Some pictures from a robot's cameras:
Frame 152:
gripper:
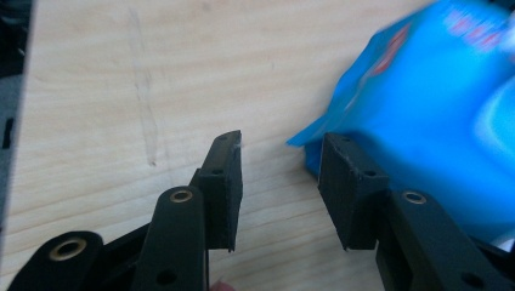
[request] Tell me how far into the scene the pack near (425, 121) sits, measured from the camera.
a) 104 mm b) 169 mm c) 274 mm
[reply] a)
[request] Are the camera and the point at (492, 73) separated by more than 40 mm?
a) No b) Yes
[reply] b)
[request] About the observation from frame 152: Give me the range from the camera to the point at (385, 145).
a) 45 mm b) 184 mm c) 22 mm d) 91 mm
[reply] d)
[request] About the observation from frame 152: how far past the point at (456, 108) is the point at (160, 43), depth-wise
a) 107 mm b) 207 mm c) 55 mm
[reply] a)
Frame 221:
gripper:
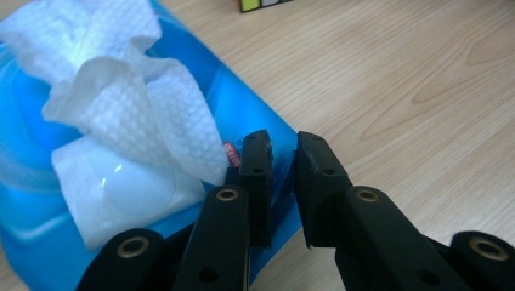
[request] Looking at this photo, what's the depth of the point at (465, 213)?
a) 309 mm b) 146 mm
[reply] b)
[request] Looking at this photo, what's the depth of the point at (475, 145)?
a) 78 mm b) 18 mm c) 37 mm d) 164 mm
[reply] d)
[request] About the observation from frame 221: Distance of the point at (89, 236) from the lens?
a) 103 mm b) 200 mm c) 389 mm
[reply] a)
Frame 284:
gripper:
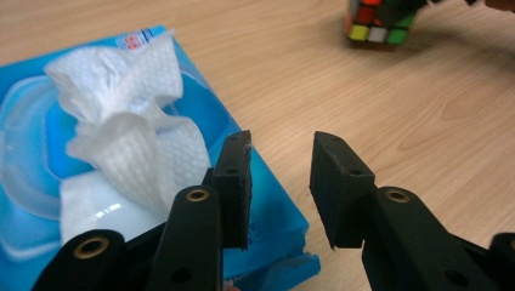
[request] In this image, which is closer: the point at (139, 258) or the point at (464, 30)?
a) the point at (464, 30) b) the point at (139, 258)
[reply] b)
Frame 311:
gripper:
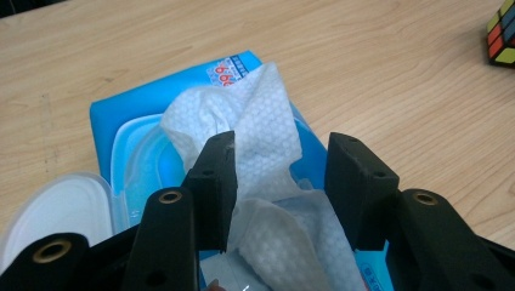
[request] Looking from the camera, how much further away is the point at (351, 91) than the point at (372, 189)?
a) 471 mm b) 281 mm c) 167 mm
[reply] c)
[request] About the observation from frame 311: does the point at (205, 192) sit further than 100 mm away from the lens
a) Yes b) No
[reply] b)
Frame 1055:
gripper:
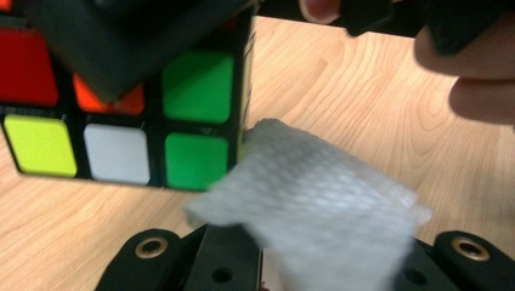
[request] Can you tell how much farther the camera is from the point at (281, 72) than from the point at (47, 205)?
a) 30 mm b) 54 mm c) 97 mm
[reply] c)
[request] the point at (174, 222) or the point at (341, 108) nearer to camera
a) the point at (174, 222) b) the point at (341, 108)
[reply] a)
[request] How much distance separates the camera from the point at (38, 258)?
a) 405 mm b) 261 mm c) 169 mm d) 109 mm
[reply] c)
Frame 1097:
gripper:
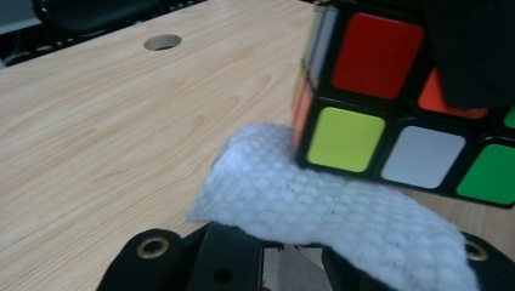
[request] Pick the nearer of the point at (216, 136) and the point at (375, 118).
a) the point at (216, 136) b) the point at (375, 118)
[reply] b)
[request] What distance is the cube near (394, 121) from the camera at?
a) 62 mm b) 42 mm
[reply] a)
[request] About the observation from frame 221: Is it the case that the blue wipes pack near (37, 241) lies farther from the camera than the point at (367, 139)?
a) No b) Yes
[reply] a)
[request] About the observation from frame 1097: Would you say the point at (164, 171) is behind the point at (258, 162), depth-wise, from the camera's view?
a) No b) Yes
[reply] b)
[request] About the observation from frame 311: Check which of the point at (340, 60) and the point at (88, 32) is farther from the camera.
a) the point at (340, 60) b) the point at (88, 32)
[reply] b)
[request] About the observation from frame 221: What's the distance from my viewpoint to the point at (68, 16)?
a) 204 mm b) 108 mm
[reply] b)
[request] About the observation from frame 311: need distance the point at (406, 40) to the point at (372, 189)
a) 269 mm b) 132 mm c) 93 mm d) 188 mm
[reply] a)
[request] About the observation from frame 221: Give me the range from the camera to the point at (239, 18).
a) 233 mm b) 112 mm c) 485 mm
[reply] a)
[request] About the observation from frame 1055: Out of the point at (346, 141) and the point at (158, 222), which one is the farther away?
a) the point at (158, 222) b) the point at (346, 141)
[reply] b)
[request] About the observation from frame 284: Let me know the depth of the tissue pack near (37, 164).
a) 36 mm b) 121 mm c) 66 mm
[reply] b)
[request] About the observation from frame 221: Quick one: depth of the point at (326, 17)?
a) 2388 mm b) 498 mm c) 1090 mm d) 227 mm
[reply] d)
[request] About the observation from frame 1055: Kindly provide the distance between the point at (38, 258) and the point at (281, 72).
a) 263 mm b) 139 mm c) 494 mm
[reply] a)
